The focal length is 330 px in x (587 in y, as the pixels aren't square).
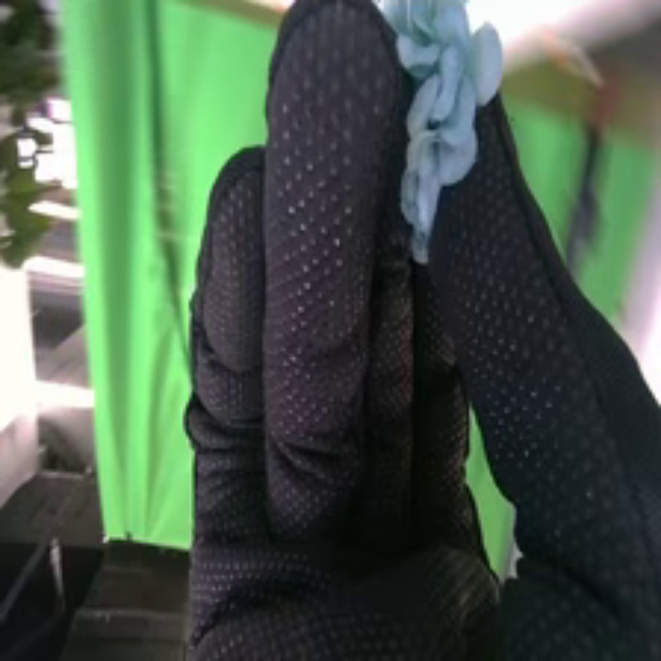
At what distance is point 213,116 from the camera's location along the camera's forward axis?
3.493 ft

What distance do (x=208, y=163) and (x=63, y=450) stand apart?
10.578 feet

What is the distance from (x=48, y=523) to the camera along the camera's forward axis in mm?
2679

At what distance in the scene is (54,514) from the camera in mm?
2734

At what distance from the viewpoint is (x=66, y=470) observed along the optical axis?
3213 mm

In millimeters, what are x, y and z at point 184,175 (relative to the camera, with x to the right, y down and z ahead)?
(-494, -284, 1098)

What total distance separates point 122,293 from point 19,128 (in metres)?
1.88

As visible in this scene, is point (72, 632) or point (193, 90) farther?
point (72, 632)

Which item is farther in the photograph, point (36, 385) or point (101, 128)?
point (36, 385)

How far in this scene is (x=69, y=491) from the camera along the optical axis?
2.90m

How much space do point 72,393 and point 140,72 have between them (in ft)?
9.73

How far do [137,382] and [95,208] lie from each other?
0.37m

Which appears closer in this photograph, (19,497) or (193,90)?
(193,90)

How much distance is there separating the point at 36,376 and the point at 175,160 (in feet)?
10.47

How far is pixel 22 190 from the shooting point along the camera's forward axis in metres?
2.23

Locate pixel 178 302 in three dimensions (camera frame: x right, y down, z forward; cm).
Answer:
(-54.4, -5.1, 116.5)

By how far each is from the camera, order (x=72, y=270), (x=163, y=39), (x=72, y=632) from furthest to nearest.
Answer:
(x=72, y=270) > (x=72, y=632) > (x=163, y=39)

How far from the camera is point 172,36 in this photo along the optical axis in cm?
102.5

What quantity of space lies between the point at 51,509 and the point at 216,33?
299.8cm

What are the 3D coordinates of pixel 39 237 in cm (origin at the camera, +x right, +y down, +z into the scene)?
(-206.4, -35.9, 232.1)

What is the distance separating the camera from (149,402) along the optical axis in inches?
48.40

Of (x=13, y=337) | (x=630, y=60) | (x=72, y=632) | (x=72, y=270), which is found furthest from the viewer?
(x=72, y=270)

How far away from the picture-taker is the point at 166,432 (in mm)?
1249
